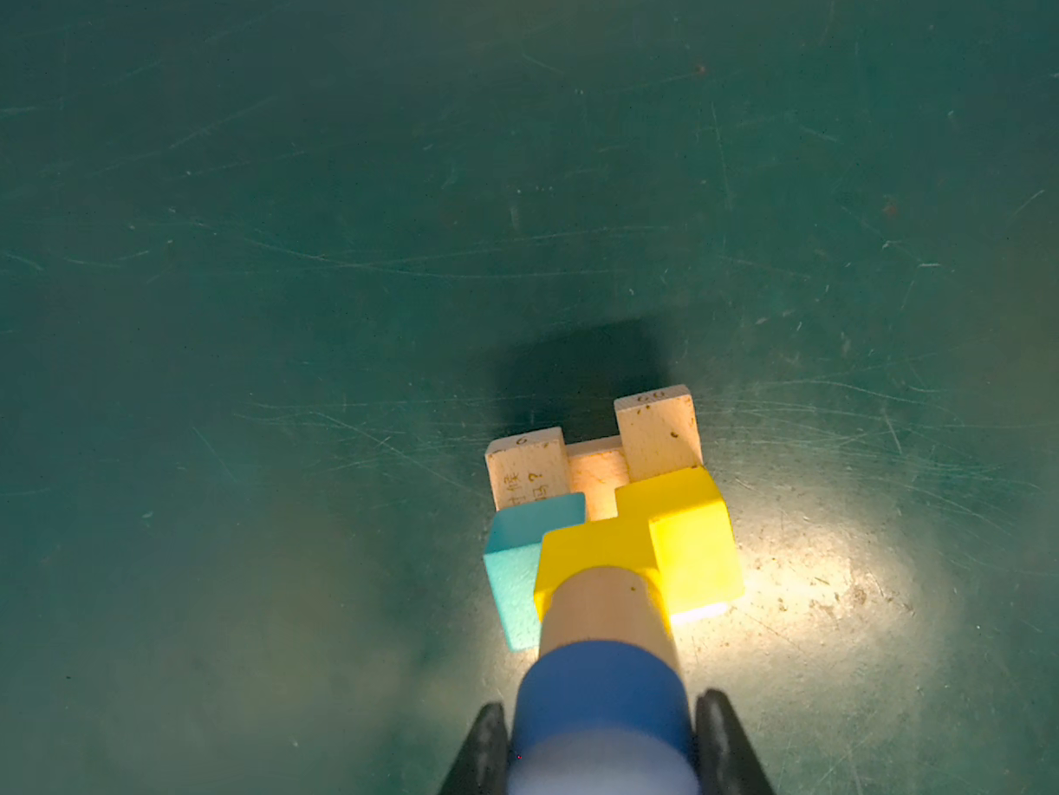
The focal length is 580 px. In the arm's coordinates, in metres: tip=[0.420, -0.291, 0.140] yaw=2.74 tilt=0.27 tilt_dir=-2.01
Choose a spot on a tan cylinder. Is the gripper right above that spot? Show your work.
Tan cylinder: pixel (596, 613)
Where the gripper would land: (587, 685)
Gap right in the image ≈ 0.003 m
Gap up in the image ≈ -0.001 m
Image right, in the arm's axes = (cos(yaw), sin(yaw)) = (cos(2.74), sin(2.74)) = (-0.920, 0.391)
Image up, in the arm's axes = (-sin(yaw), cos(yaw)) = (-0.391, -0.920)
Move = gap right × image right + gap up × image up = 0.003 × (-0.920, 0.391) + (-0.001) × (-0.391, -0.920) = (-0.002, 0.002) m
New position = tip + move = (0.420, -0.291) + (-0.002, 0.002) = (0.418, -0.289) m
Distance to move = √((-0.002)² + 0.002²) = 0.003 m
Lined up (within 0.02 m)? 0.003 < 0.02, so yes
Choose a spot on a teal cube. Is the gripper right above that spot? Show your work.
Teal cube: pixel (521, 523)
Where the gripper would land: (587, 685)
Gap right in the image ≈ -0.019 m
Gap up in the image ≈ -0.004 m
Image right, in the arm's axes = (cos(yaw), sin(yaw)) = (cos(2.74), sin(2.74)) = (-0.920, 0.391)
Image up, in the arm's axes = (-sin(yaw), cos(yaw)) = (-0.391, -0.920)
Move = gap right × image right + gap up × image up = -0.019 × (-0.920, 0.391) + (-0.004) × (-0.391, -0.920) = (0.019, -0.004) m
New position = tip + move = (0.420, -0.291) + (0.019, -0.004) = (0.439, -0.295) m
Distance to move = √(0.019² + (-0.004)²) = 0.019 m
Lined up (within 0.02 m)? 0.019 < 0.02, so yes
